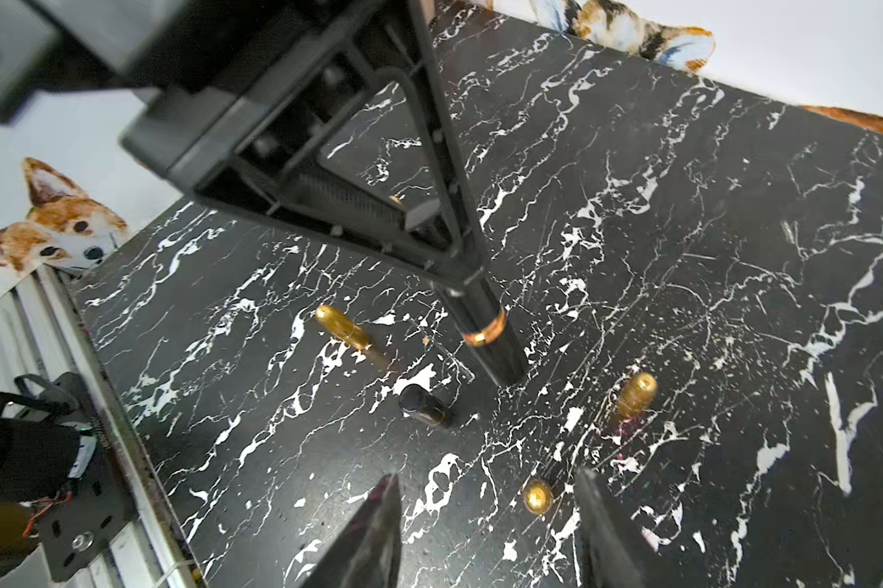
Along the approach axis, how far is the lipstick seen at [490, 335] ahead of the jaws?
approx. 5.2 centimeters

